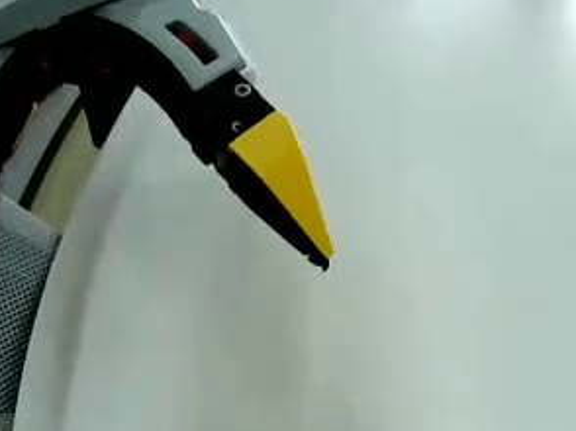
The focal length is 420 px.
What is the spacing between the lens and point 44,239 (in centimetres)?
25.7

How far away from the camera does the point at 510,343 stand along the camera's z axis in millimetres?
171

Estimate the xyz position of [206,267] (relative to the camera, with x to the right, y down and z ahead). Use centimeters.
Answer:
(-4.4, 2.7, 22.2)

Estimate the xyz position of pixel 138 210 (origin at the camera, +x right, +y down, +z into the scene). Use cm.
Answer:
(-9.6, -0.6, 25.6)

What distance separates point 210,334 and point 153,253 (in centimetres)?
6.4

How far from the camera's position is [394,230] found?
8.57 inches

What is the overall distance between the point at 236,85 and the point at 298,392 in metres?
0.132

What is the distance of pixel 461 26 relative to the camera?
33.9cm

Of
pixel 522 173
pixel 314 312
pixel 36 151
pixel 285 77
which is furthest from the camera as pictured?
pixel 36 151

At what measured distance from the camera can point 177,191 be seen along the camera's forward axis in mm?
259

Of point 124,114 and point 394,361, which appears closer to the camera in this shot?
point 394,361

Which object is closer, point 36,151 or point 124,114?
point 124,114

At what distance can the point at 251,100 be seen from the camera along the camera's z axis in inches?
5.22

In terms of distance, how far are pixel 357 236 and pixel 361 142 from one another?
0.072 m

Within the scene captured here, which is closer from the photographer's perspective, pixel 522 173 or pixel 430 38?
pixel 522 173

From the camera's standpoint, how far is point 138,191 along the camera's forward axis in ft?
0.873

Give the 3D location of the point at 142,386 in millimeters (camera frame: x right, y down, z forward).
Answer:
(-76, 82, 188)

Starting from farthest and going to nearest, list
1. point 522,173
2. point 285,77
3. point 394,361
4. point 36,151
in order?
point 36,151 → point 285,77 → point 522,173 → point 394,361

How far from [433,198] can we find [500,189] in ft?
0.142

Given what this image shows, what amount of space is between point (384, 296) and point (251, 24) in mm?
304

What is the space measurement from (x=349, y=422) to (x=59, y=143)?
177.2 centimetres

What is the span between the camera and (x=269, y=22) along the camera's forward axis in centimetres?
37.4

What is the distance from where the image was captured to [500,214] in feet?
0.702
